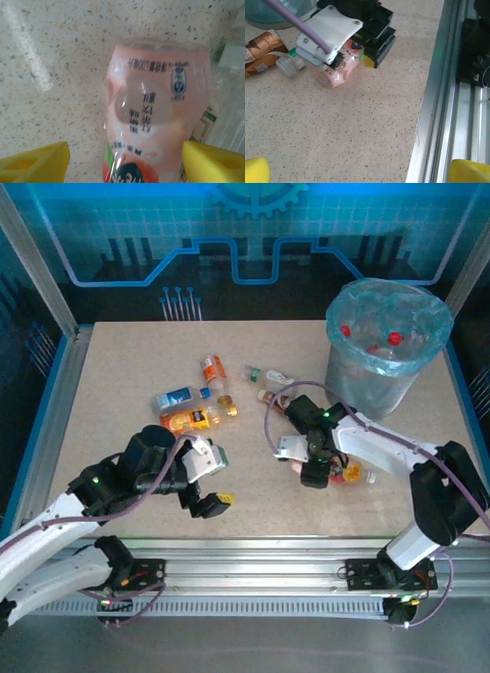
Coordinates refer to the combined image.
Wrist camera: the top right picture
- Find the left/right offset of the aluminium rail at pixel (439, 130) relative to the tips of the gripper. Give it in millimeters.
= 143 right
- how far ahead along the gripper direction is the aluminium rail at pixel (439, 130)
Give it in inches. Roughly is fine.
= 8
